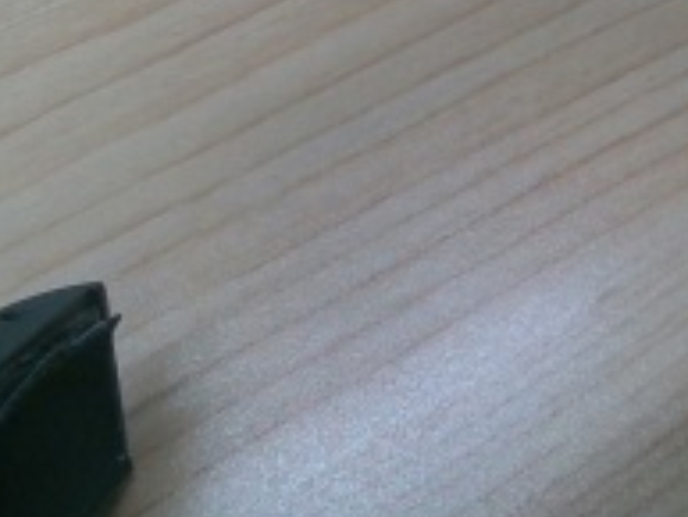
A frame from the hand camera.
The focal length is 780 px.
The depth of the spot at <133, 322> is 0.112 m.
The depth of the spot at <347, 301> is 0.111 m.
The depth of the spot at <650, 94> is 0.122 m.
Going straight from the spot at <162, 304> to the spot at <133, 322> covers 0.005 m.
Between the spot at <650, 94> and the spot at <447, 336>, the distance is 0.054 m.
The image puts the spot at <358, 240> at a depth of 0.115 m.
